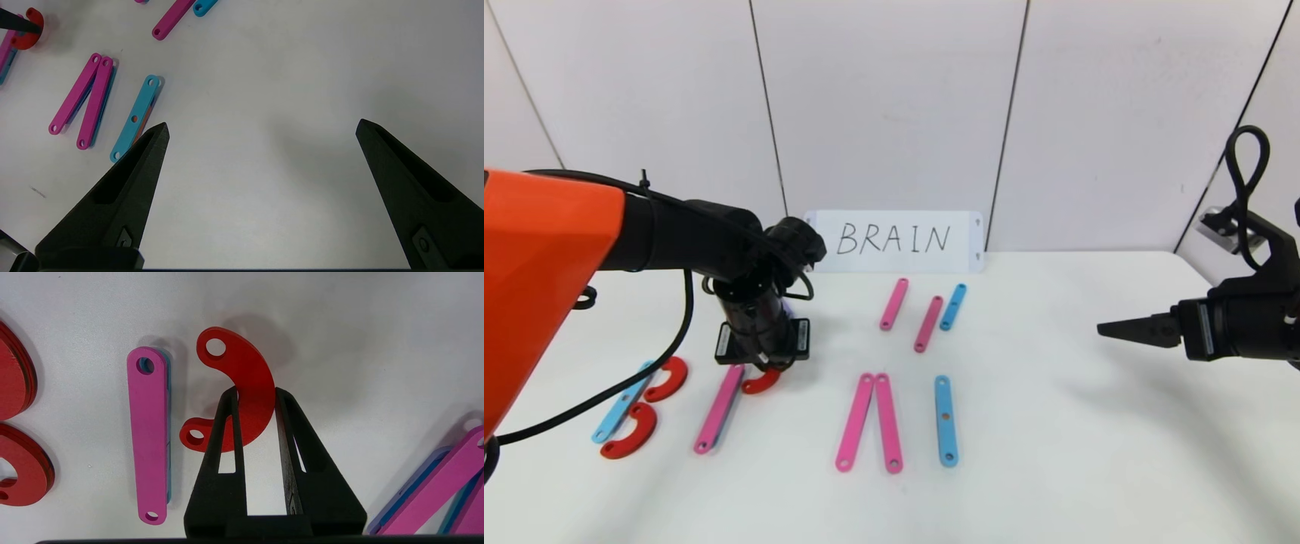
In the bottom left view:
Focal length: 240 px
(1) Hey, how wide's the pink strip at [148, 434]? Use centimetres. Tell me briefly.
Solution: Somewhere near 2.1 centimetres.
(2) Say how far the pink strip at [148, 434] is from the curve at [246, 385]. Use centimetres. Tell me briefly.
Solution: Straight line: 6.7 centimetres.
